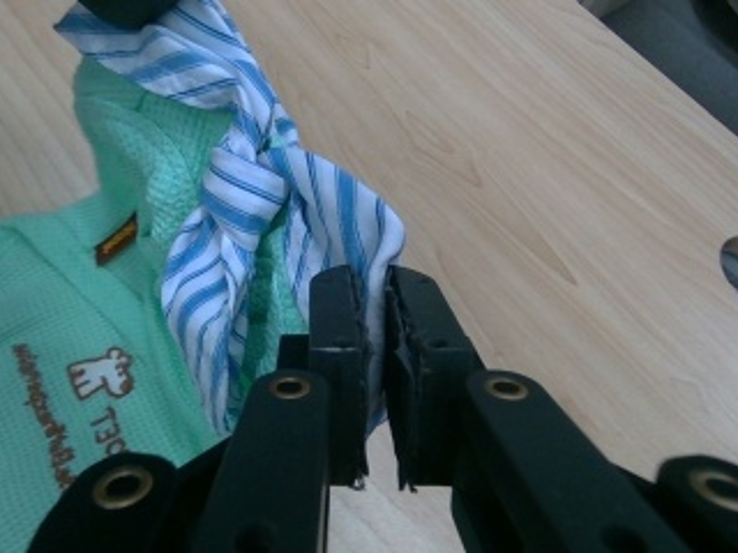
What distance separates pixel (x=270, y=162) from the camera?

10.2 centimetres

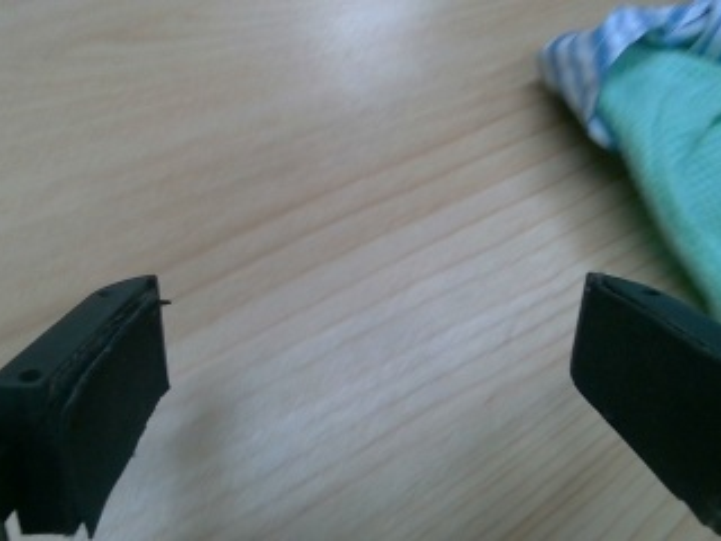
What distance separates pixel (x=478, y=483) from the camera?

11.8 centimetres

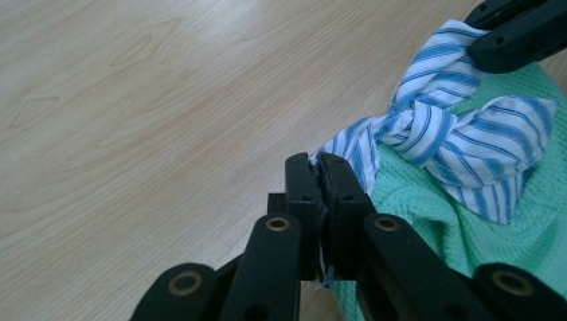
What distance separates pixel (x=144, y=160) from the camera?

17.0 centimetres

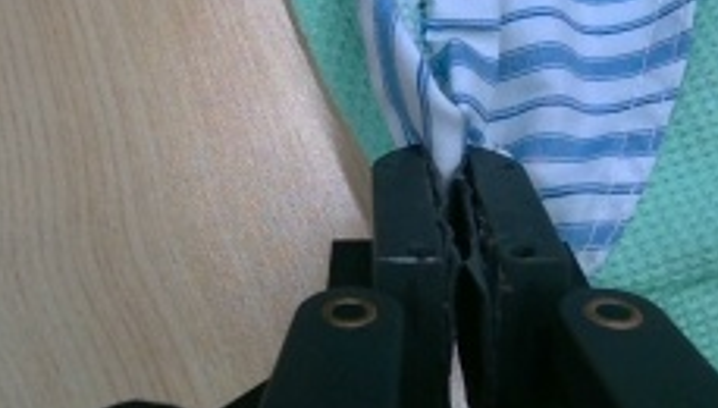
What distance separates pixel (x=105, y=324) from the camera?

11.4 centimetres

